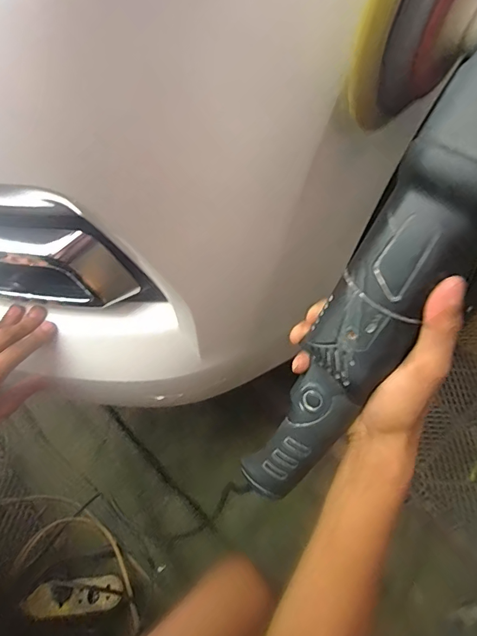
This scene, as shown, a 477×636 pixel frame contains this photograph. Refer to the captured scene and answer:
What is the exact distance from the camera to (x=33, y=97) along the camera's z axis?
281 mm

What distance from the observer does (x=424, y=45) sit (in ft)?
0.83

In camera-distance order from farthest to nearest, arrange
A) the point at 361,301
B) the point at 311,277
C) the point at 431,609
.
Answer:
the point at 431,609 → the point at 311,277 → the point at 361,301

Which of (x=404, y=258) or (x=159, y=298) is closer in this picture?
(x=404, y=258)

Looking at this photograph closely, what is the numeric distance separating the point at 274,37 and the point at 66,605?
0.84m

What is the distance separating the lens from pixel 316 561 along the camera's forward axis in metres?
0.35

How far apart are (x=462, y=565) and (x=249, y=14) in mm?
919

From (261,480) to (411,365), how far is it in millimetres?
160

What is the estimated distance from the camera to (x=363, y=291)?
0.939ft

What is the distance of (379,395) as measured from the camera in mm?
306

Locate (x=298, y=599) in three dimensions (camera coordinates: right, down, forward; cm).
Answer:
(4.9, 23.0, 35.0)

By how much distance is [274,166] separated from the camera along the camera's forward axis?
1.158 ft

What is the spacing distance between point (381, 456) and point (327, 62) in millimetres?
284

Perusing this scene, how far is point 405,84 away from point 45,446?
0.95 m

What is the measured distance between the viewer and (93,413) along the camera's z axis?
97.6 centimetres

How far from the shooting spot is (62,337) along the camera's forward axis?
0.48 metres

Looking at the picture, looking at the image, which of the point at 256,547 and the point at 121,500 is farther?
the point at 121,500

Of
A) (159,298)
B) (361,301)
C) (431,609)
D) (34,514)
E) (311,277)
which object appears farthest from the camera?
(34,514)

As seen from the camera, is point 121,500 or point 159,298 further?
point 121,500

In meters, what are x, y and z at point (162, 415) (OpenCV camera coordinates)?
(-0.173, 0.223, 0.976)

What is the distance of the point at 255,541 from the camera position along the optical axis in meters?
0.80

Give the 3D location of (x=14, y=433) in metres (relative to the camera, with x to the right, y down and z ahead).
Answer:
(-0.490, 0.252, 0.940)

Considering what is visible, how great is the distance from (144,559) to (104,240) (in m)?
0.66
